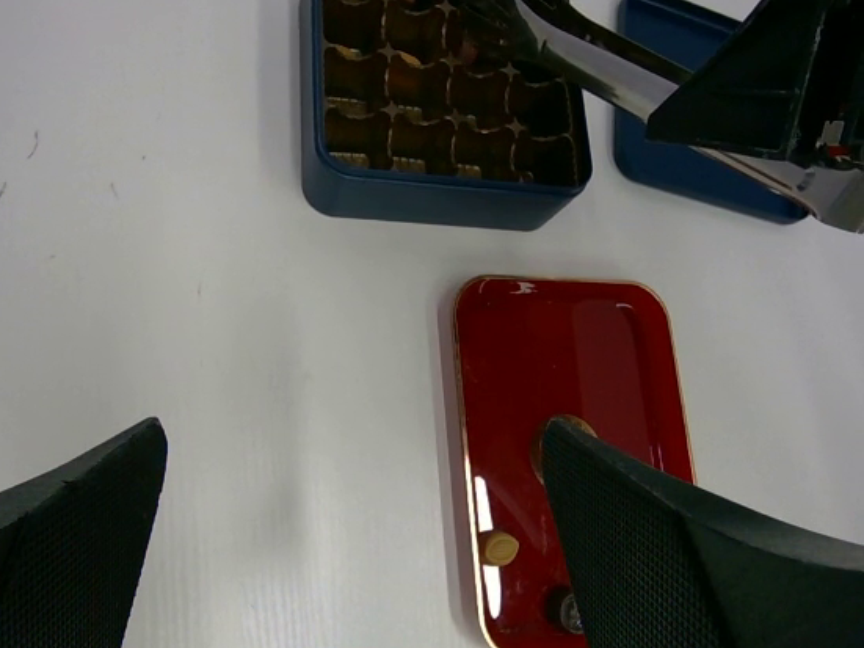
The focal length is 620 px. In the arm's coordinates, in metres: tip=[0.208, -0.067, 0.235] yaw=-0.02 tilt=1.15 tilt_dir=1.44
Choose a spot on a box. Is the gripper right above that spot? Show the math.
Box: at (436, 201)
Spot straight below the gripper: (265, 488)
Gap right in the image ≈ 0.097 m
Gap up in the image ≈ 0.178 m
Image right, in the arm's axes = (cos(yaw), sin(yaw)) = (cos(-0.02), sin(-0.02)) = (1.000, -0.020)
Image up, in the arm's axes = (-sin(yaw), cos(yaw)) = (0.020, 1.000)
Move = gap right × image right + gap up × image up = 0.097 × (1.000, -0.020) + 0.178 × (0.020, 1.000) = (0.101, 0.176) m
New position = tip + move = (0.208, -0.067) + (0.101, 0.176) = (0.309, 0.109) m
Length of the move = √(0.101² + 0.176²) = 0.203 m
Lined up (within 0.02 m)? 0.203 ≥ 0.02, so no
